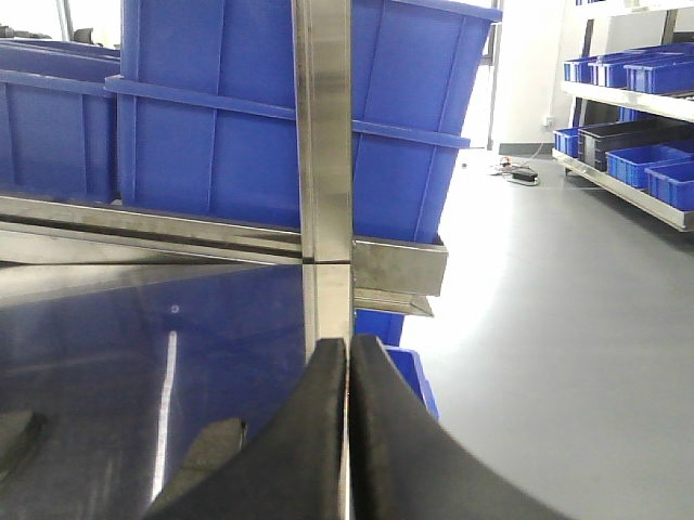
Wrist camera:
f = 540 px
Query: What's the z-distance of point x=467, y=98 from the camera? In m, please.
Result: ~0.703 m
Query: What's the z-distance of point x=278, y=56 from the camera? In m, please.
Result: ~0.676 m
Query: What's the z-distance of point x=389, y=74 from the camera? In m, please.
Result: ~0.692 m
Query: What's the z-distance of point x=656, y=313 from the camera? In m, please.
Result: ~2.534 m
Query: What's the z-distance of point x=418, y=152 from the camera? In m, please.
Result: ~0.725 m
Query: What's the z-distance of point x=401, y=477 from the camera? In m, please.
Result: ~0.067 m
